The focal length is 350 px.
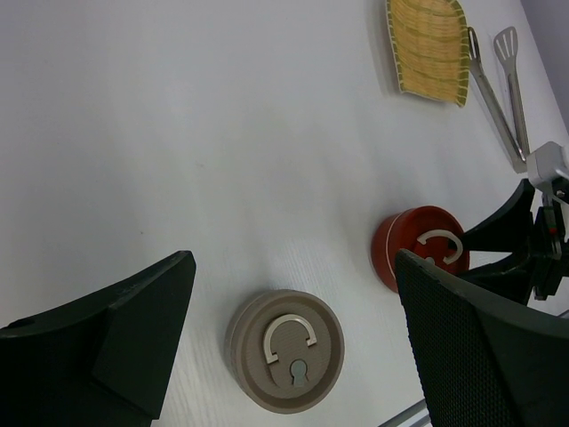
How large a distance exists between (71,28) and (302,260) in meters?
0.365

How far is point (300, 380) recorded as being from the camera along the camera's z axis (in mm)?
335

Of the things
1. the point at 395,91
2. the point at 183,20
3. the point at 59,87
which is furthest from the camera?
the point at 395,91

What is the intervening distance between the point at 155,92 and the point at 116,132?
0.065m

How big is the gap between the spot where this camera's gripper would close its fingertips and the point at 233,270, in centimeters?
25.5

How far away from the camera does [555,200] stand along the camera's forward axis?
0.966 feet

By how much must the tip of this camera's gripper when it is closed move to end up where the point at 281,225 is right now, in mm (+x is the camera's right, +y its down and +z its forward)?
(-10, -5, 275)

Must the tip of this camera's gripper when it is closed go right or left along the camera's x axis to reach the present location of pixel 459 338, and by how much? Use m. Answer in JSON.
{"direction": "right", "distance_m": 0.043}

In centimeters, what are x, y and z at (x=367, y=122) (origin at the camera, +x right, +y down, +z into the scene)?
(11.5, -13.4, 50.6)

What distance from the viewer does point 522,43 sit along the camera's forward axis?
2.300ft

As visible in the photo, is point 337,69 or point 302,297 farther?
point 337,69

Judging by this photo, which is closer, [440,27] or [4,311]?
[4,311]

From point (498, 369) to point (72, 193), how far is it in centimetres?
38.0

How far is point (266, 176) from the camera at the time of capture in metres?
0.429

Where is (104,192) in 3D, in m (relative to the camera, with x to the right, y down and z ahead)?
(-0.190, -0.022, 0.356)

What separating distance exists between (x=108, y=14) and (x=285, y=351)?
417 millimetres

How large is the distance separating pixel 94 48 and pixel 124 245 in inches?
8.65

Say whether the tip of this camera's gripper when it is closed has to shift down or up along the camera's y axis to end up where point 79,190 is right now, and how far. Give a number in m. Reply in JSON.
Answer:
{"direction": "up", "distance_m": 0.043}

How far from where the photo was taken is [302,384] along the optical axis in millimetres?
334

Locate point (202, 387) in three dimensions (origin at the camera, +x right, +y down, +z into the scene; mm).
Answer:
(-90, 180, 358)

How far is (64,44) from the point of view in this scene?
36.7 centimetres

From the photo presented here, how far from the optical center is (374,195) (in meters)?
0.487

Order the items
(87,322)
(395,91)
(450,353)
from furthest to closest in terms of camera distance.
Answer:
(395,91) > (450,353) > (87,322)

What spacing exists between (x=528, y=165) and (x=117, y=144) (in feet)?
1.326

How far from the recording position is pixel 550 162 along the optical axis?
0.289 m

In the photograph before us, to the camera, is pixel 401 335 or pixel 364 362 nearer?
pixel 364 362

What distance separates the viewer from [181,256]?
13.6 centimetres
